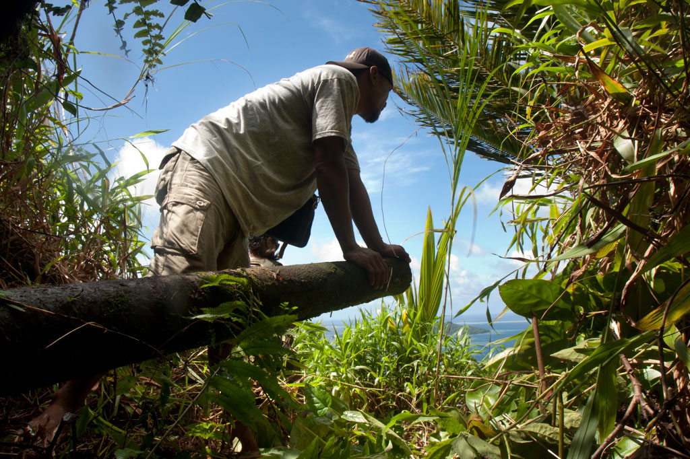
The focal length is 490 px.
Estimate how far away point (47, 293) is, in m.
0.825
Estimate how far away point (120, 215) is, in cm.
180.5
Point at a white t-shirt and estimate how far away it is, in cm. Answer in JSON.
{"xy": [275, 143], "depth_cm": 152.1}
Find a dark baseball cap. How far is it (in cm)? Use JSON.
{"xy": [366, 61], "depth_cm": 177.8}
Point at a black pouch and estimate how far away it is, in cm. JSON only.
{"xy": [296, 225], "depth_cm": 181.8}
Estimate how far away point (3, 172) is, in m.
1.363
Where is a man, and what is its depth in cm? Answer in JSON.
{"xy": [263, 180], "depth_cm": 149.2}
